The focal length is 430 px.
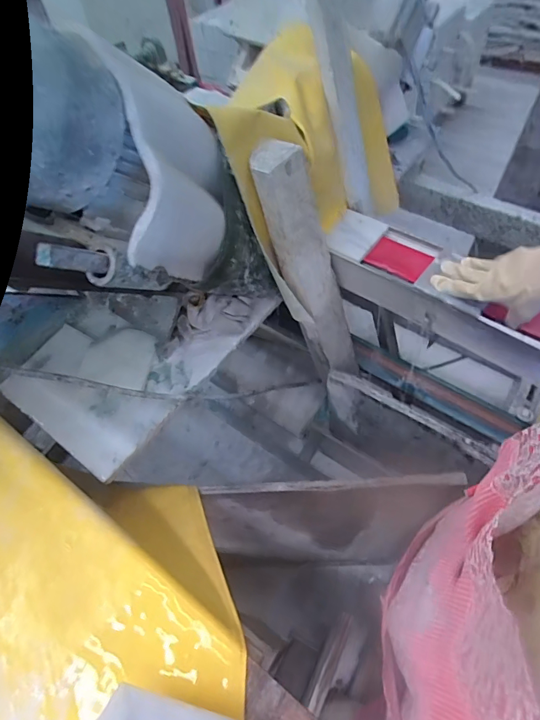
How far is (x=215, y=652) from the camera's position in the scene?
1.261 feet

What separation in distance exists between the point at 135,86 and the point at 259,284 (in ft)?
0.947

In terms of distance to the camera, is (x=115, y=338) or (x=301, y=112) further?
(x=115, y=338)

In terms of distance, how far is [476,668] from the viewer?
0.202m

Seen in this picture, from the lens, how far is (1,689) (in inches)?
14.86

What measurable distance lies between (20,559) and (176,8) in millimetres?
2497

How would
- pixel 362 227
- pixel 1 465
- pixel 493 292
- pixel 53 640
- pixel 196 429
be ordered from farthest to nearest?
pixel 196 429, pixel 362 227, pixel 493 292, pixel 1 465, pixel 53 640

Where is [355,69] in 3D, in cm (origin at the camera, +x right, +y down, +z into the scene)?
(13.1, -44.5, 65.5)

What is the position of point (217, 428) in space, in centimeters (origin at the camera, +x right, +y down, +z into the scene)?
(-17.6, 23.1, 144.0)

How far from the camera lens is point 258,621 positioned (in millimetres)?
1054

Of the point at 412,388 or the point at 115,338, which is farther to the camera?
the point at 412,388

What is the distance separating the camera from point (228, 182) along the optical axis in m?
0.527

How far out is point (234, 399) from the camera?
1240 millimetres

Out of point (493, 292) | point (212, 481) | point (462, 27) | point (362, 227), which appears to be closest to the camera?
point (493, 292)

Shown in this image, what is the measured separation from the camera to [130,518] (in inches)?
23.17

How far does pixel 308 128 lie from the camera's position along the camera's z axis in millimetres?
596

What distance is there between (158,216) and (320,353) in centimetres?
44.5

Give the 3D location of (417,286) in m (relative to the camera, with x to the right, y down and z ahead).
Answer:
(0.221, -0.110, 0.644)

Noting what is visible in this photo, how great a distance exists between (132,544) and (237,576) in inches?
29.55

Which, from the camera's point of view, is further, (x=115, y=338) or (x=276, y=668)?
(x=276, y=668)

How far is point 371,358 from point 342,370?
0.190 m

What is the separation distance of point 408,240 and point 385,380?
1.006ft

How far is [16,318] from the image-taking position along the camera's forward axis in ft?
2.025
